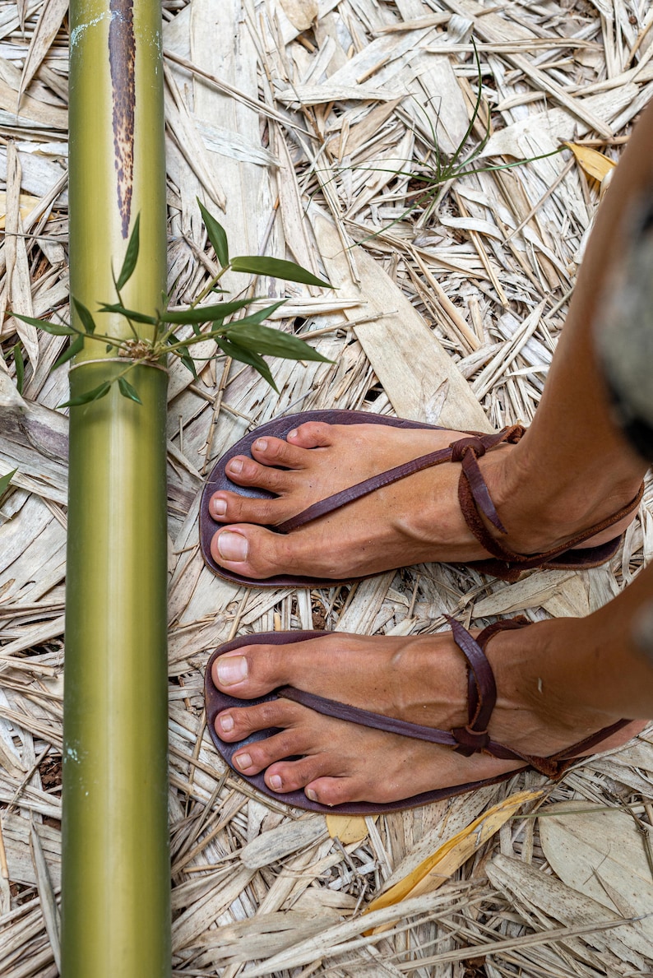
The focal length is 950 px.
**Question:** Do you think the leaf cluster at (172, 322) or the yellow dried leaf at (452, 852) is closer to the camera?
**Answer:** The leaf cluster

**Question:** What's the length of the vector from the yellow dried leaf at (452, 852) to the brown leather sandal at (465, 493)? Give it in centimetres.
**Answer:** 21.6 cm

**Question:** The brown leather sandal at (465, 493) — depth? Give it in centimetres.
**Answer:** 55.9 cm

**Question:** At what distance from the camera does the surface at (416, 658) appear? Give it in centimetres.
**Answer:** 56.7 cm

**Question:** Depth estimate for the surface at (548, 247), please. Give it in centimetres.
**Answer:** 63.7 cm

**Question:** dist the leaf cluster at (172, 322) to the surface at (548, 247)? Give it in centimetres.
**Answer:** 29.9 cm

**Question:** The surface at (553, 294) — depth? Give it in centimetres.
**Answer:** 64.0 cm

